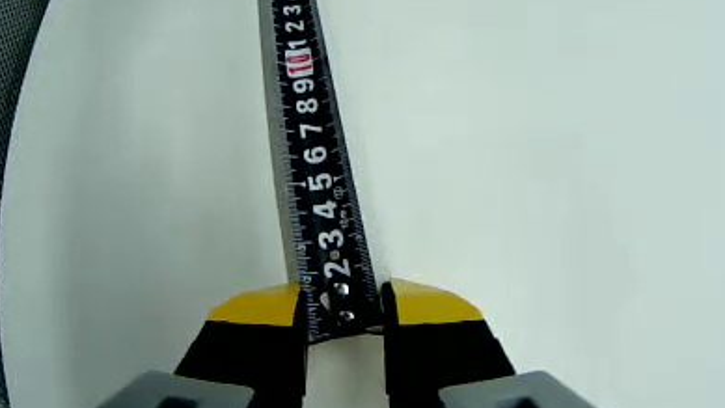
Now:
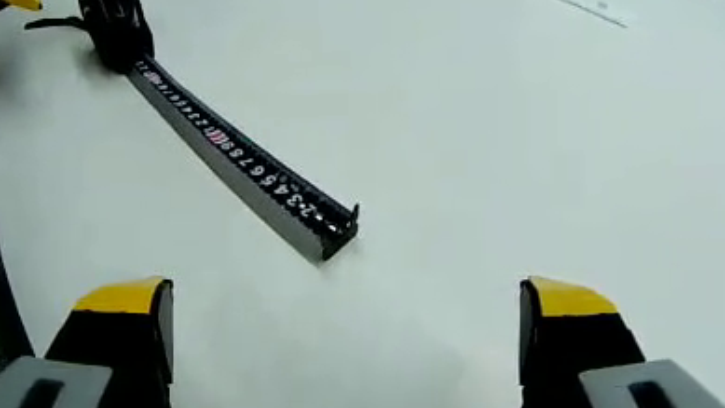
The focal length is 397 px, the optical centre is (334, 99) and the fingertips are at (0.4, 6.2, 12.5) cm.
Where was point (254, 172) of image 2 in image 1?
[309, 155]
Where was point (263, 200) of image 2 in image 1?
[288, 205]
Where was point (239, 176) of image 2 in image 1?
[283, 147]
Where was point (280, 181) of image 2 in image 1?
[332, 194]
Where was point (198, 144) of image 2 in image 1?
[268, 56]
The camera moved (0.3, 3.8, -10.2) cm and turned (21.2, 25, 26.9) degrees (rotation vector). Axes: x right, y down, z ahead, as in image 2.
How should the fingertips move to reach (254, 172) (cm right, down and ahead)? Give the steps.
Match in image 1: (309, 155)
Lens distortion: small
Without the rotation = (309, 155) rotated by (-21.2, -25, -26.9) degrees = (184, 391)
Disparity in y = 391 - 172 = 219 px
Pixels from centre = 391 - 99 = 292 px
Depth = (focal length × move down - pixels from centre × move ahead) / disparity = (397 × 3.8 - 292 × (-10.2)) / 219 = (1508.6 - (-2978.4)) / 219 = 4487 / 219 = 20.5 cm
Right of the camera = (x - centre x) × depth / focal length = (254 - 334) × 20.5 / 397 = -4.1 cm
Down from the camera = (y - centre y) × depth / focal length = (172 - 99) × 20.5 / 397 = 3.8 cm
Offset = (right, down, depth) - fingertips = (-4.1, 3.8, 20.5) - (0.4, 6.2, 12.5) = (-4.5, -2.4, 8.0) cm
Would closing now pinch that exact spot? no
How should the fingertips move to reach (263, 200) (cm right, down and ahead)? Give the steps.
Match in image 1: (288, 205)
Lens distortion: small
Without the rotation = (288, 205) rotated by (-21.2, -25, -26.9) degrees = (184, 481)
Disparity in y = 481 - 200 = 281 px
Pixels from centre = 481 - 99 = 382 px
Depth = (focal length × move down - pixels from centre × move ahead) / disparity = (397 × 3.8 - 382 × (-10.2)) / 281 = (1508.6 - (-3896.4)) / 281 = 5405 / 281 = 19.2 cm
Right of the camera ≈ -3.6 cm
Down from the camera ≈ 5.1 cm
Offset = (right, down, depth) - fingertips = (-3.6, 5.1, 19.2) - (0.4, 6.2, 12.5) = (-4.0, -1.1, 6.7) cm
Would closing now pinch that exact spot? no
